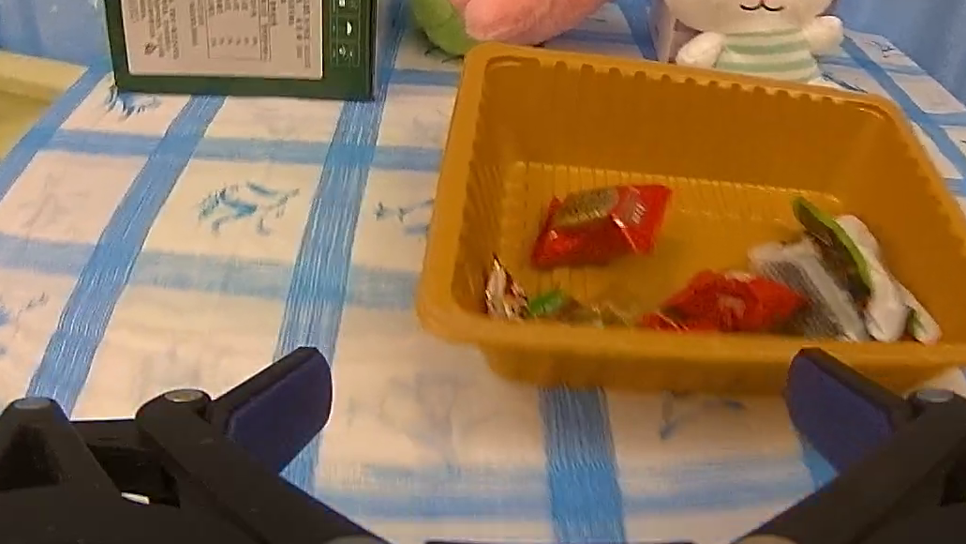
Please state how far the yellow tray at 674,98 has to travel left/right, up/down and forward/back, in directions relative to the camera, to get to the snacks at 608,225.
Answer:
43 millimetres to the left; 70 millimetres down; 66 millimetres back
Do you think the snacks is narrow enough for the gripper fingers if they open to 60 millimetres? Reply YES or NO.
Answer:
YES
